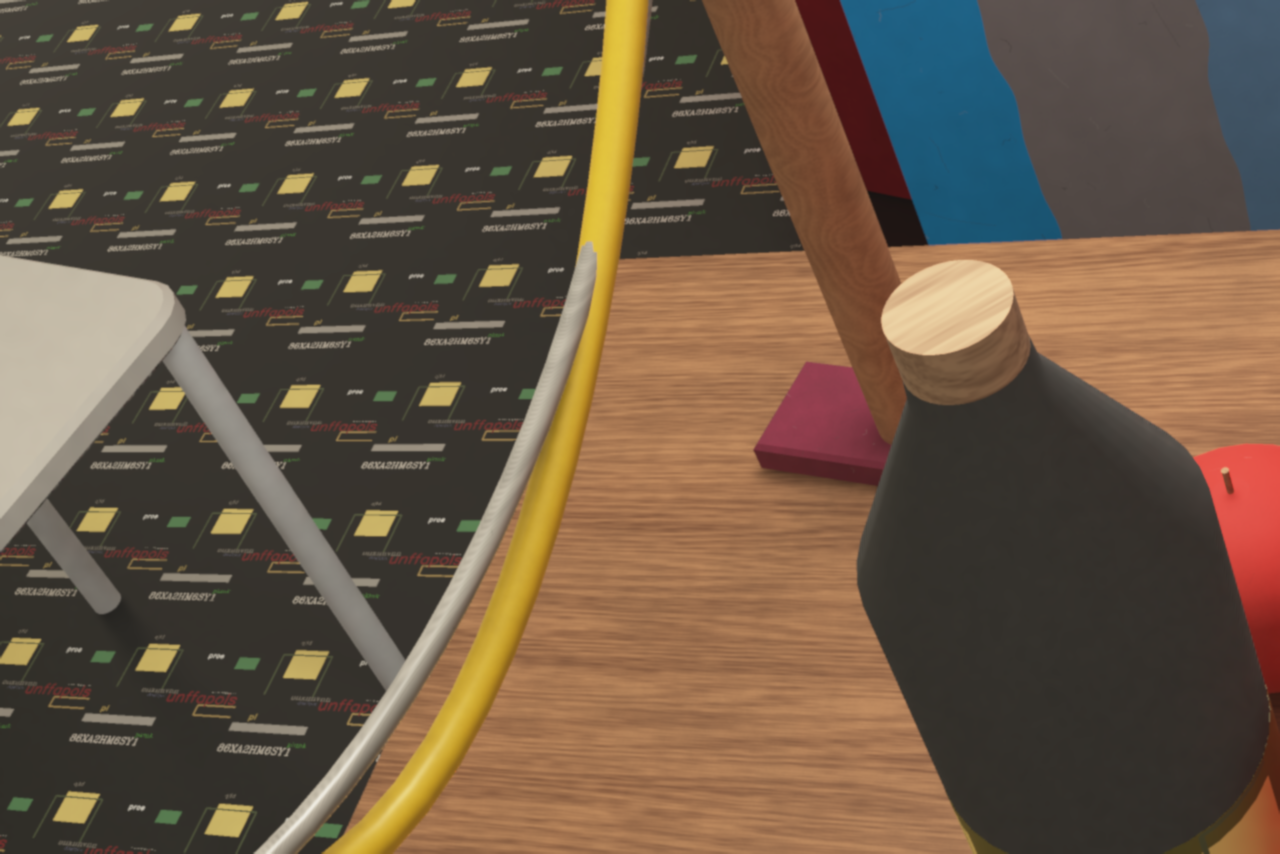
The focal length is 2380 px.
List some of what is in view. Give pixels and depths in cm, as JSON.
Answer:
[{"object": "bottle", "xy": [1059, 599], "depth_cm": 54.2}]

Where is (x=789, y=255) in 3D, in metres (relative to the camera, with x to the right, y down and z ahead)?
(0.067, -0.076, 1.060)

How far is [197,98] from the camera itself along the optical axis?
9.453ft

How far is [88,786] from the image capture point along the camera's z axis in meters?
2.106

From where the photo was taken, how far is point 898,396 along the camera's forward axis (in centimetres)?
91.0

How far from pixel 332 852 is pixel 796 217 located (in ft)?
0.987

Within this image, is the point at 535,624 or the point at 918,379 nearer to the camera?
the point at 918,379

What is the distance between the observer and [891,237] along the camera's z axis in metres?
2.244

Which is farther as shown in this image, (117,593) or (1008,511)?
(117,593)

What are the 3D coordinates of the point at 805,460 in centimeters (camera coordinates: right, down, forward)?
(6.6, 1.3, 94.9)

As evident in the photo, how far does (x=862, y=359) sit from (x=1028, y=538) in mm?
365

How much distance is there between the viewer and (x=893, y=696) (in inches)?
34.03

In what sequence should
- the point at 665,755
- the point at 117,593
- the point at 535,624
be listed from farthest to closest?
the point at 117,593 > the point at 535,624 > the point at 665,755

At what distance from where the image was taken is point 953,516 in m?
0.542

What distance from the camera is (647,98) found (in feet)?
8.352

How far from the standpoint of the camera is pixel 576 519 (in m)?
0.989

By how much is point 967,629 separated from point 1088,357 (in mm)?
419

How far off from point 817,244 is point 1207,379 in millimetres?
172
